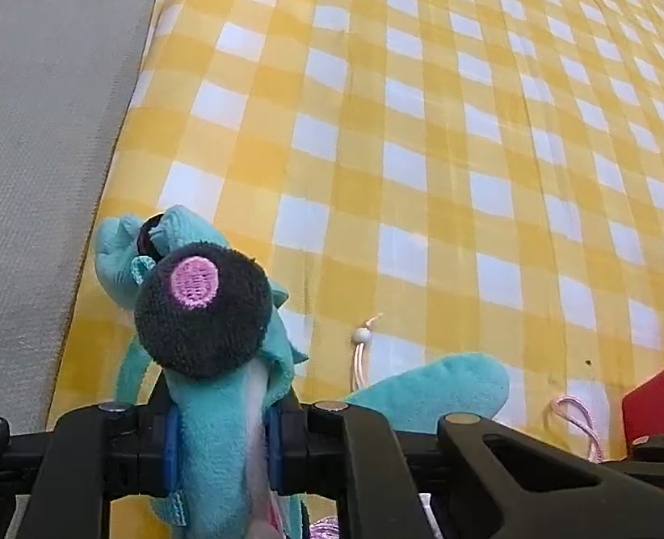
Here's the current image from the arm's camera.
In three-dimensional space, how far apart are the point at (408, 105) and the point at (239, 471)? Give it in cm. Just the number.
30.2
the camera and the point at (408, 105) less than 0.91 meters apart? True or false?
true
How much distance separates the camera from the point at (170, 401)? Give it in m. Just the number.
0.112
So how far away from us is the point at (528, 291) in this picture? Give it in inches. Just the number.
12.4
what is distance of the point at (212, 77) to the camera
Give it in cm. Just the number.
32.6
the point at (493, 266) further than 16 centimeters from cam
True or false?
true
